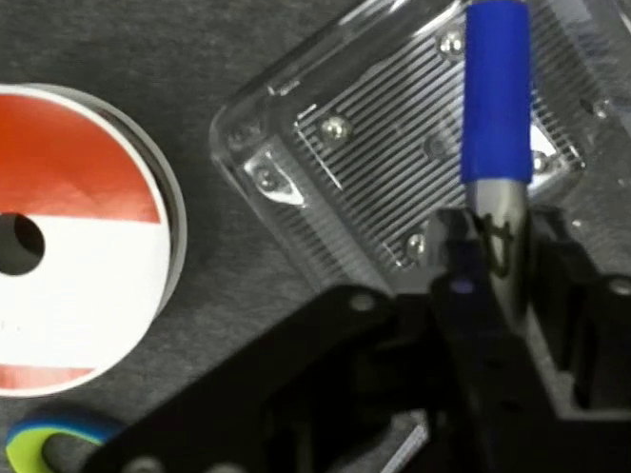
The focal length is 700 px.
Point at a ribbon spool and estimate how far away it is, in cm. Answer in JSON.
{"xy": [71, 247], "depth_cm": 21.8}
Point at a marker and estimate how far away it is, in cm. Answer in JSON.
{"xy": [498, 88], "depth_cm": 17.0}
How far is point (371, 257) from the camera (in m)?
0.246
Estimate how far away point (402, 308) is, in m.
0.128
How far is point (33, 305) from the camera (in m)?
0.220
